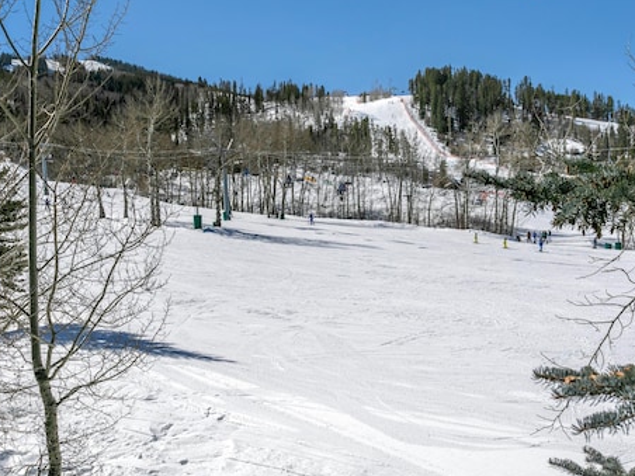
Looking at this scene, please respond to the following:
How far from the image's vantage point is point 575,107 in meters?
5.01

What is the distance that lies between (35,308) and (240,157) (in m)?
34.4

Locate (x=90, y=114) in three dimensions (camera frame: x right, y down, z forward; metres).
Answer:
(-2.11, -1.15, 4.67)

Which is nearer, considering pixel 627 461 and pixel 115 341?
pixel 627 461

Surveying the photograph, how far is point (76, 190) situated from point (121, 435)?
454 centimetres

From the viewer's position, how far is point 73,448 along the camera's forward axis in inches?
262

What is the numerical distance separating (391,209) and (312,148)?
18.5 meters

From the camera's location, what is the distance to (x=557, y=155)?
2.41 metres

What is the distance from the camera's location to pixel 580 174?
1915 millimetres

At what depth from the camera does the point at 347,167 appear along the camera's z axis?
240ft

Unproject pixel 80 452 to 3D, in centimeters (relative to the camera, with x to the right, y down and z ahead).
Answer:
(-311, 282, 656)

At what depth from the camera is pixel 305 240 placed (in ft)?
93.0

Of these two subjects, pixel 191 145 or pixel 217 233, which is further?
pixel 191 145

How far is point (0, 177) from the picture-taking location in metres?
4.67

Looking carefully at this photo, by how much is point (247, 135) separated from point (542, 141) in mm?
42535

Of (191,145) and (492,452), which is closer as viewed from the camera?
(492,452)

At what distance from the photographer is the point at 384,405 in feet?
28.4

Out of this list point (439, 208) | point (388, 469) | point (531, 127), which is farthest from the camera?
point (439, 208)

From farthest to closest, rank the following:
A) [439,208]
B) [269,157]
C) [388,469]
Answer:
1. [439,208]
2. [269,157]
3. [388,469]

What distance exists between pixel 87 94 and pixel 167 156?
28852mm

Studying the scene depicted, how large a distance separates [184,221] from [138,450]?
1010 inches

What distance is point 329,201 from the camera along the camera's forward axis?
66533 millimetres

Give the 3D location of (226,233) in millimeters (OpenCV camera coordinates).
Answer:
(-5046, -238, 27893)
